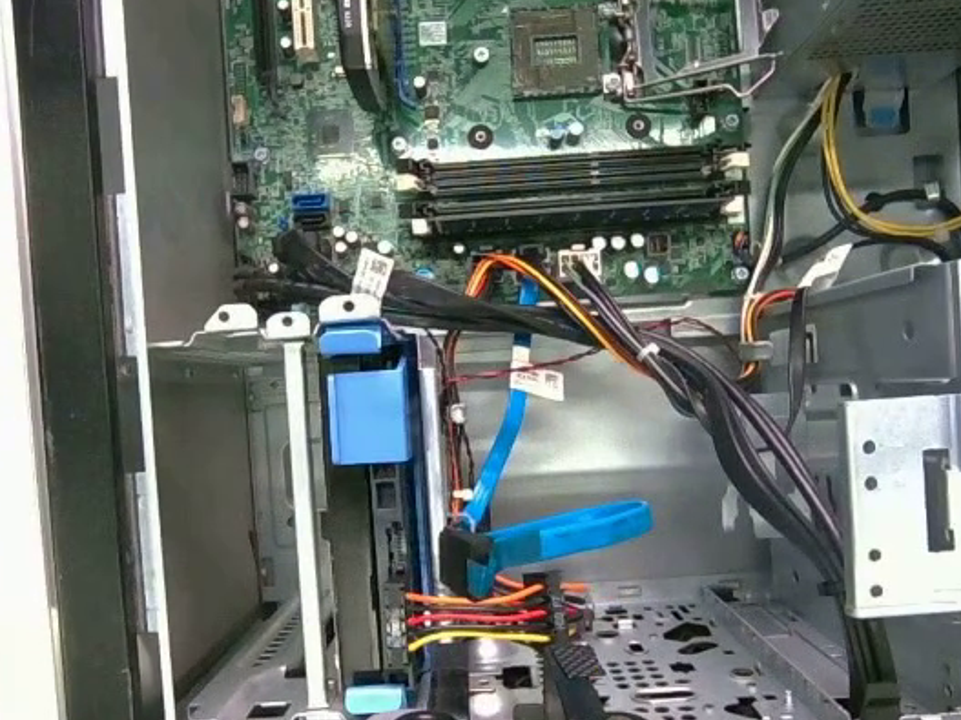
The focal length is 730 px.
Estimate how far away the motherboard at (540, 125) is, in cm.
34.8
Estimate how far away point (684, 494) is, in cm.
36.3
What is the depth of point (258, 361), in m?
0.323
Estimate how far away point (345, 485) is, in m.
0.212
